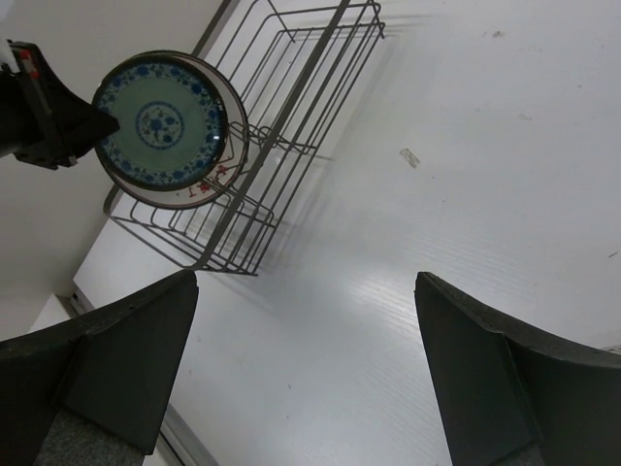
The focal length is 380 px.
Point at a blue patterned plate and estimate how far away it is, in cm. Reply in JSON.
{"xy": [167, 107], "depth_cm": 42.2}
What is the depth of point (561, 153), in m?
0.332
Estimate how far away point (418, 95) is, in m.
0.441
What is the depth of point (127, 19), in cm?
67.4
